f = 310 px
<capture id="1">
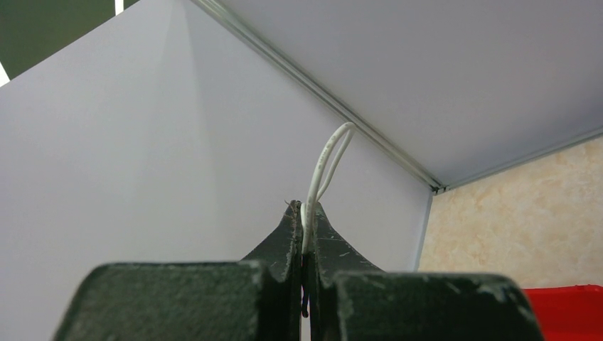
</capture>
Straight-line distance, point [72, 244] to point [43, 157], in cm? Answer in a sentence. The actual distance between point [72, 244] and point [43, 157] is close to 16.1 cm.
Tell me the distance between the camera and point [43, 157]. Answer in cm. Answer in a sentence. From where the picture was taken, point [43, 157] is about 51.8 cm away.
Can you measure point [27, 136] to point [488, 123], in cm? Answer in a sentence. The segment joining point [27, 136] and point [488, 123] has a length of 95.2 cm.
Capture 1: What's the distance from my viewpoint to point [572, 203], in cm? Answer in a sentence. Point [572, 203] has a depth from the camera of 55.8 cm.
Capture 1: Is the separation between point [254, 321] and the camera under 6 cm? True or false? true
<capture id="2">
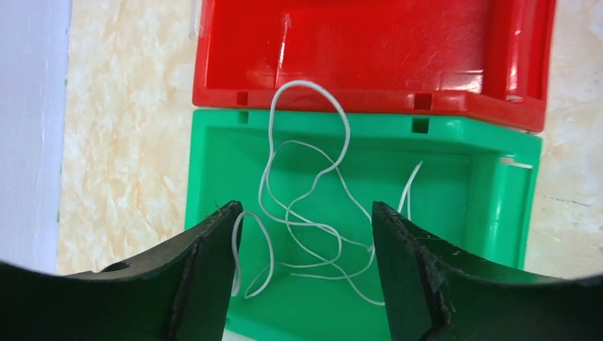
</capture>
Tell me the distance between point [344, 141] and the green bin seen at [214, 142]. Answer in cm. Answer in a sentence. The 3D distance between point [344, 141] and the green bin seen at [214, 142] comes to 7.6 cm.
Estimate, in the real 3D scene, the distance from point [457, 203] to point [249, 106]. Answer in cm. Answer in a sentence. Going straight from point [457, 203] to point [249, 106] covers 14.1 cm.
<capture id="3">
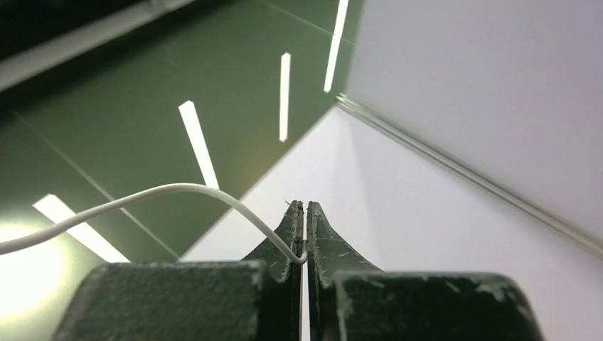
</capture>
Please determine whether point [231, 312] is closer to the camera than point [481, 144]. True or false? true
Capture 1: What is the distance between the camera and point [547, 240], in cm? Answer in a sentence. Measured from the camera, point [547, 240] is 55.5 cm away.
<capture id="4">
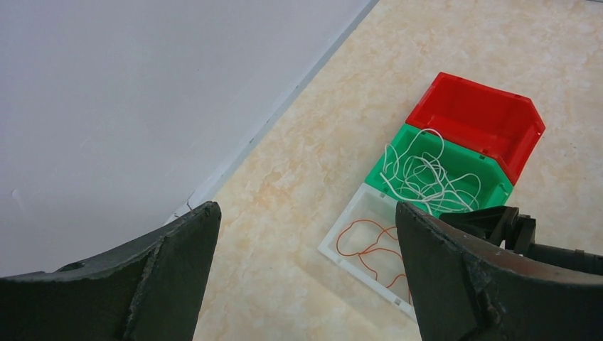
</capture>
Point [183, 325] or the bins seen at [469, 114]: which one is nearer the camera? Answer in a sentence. Between the bins seen at [469, 114] and point [183, 325], the nearer to the camera turns out to be point [183, 325].
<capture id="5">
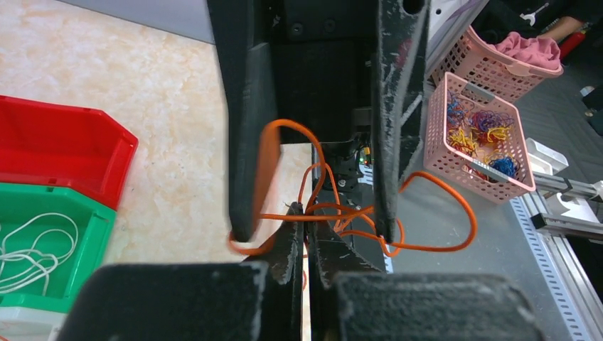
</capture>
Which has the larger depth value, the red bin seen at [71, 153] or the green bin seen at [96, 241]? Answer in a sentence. Seen from the camera, of the red bin seen at [71, 153] and the green bin seen at [96, 241] the further one is the red bin.
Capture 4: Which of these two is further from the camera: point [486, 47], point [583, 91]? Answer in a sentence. Between point [486, 47] and point [583, 91], the more distant from the lens is point [486, 47].
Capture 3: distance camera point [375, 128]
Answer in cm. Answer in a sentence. The estimated depth of point [375, 128] from the camera is 93.7 cm.
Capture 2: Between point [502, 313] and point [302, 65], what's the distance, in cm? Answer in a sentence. Taking depth into account, point [502, 313] and point [302, 65] are 21.1 cm apart.
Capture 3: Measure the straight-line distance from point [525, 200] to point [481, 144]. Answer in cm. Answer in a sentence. The distance of point [525, 200] from point [481, 144] is about 20.1 cm.
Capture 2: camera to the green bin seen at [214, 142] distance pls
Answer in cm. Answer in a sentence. The camera's distance to the green bin seen at [214, 142] comes out to 17.7 cm.
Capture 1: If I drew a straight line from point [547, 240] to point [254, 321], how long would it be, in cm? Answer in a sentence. Going straight from point [547, 240] to point [254, 321] covers 69.6 cm.
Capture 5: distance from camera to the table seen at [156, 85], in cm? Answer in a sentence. The z-distance from the camera to the table seen at [156, 85] is 56.0 cm.
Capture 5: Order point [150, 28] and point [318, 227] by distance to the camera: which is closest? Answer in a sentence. In the depth comparison of point [150, 28] and point [318, 227], the closer one is point [318, 227].
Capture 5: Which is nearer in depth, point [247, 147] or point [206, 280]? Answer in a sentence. In the depth comparison of point [247, 147] and point [206, 280], the closer one is point [206, 280].
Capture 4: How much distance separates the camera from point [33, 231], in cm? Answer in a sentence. The depth of point [33, 231] is 41.1 cm.
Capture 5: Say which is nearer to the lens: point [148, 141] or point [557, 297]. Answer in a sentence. From the camera's viewpoint, the closer of point [148, 141] and point [557, 297] is point [148, 141].
